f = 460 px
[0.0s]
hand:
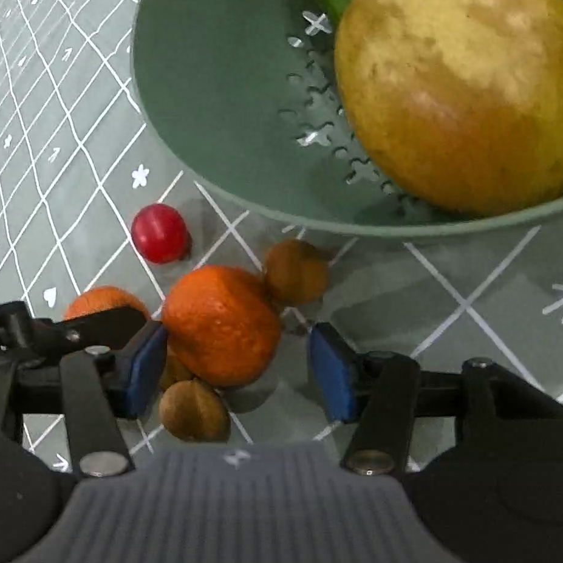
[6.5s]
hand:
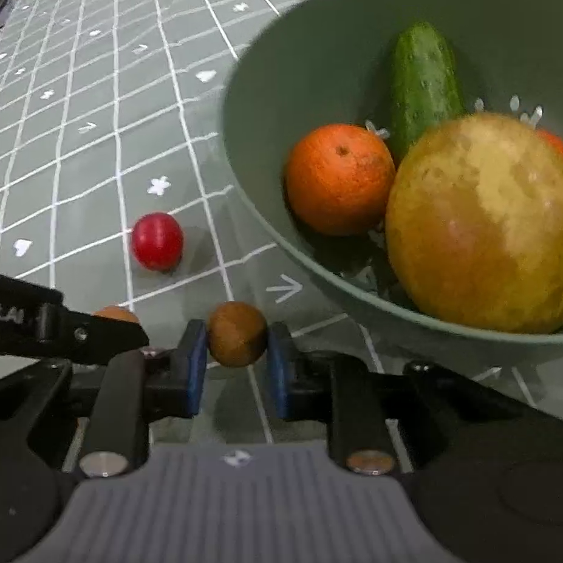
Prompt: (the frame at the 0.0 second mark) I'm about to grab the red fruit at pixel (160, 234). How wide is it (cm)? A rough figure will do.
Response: 3

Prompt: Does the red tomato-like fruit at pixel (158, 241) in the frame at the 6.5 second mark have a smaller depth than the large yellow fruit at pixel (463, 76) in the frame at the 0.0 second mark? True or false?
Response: false

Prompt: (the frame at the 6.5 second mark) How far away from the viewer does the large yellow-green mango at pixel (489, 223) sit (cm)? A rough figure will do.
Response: 9

